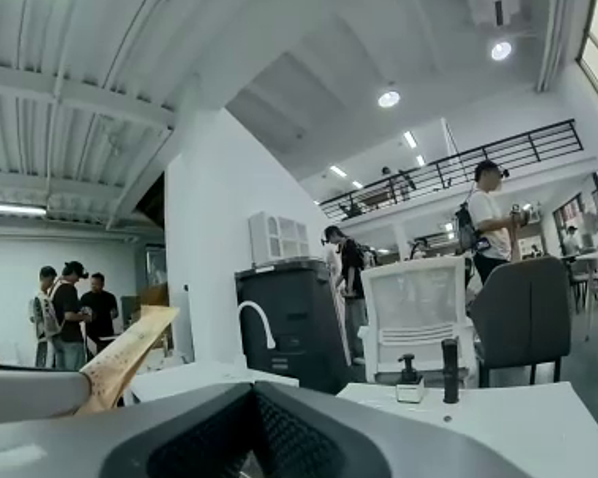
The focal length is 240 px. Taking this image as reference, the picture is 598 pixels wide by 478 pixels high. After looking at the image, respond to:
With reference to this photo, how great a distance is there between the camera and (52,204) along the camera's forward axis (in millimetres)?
2538

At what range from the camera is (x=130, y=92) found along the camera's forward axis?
1.506 meters

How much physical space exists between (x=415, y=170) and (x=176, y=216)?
5632 millimetres

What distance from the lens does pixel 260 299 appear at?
1.400m

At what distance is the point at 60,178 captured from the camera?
2.091m

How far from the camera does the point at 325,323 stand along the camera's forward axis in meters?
1.323

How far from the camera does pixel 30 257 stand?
2.353 metres

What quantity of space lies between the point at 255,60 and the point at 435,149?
5767 millimetres

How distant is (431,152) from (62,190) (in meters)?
7.428

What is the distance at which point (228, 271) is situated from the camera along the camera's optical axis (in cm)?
144.9

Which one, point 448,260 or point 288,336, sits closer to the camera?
point 448,260

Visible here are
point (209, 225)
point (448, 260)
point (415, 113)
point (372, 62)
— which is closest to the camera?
point (448, 260)

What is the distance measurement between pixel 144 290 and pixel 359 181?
617.3 centimetres

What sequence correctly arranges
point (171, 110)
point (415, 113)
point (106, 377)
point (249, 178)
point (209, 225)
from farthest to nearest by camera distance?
1. point (415, 113)
2. point (249, 178)
3. point (171, 110)
4. point (209, 225)
5. point (106, 377)

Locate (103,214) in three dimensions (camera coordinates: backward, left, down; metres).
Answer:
(-3.237, 3.291, -0.506)

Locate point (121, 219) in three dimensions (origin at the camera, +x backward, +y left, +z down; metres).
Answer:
(-3.207, 2.856, -0.389)

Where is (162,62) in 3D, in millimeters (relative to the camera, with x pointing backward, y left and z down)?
(-1382, 937, -1347)

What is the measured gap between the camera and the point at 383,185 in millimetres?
6280

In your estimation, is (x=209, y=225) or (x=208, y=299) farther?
(x=209, y=225)

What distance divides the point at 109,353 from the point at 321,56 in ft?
19.313

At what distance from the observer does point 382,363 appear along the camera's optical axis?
97.7cm

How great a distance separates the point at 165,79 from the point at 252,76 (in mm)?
720

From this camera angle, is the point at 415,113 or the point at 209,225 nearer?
the point at 209,225
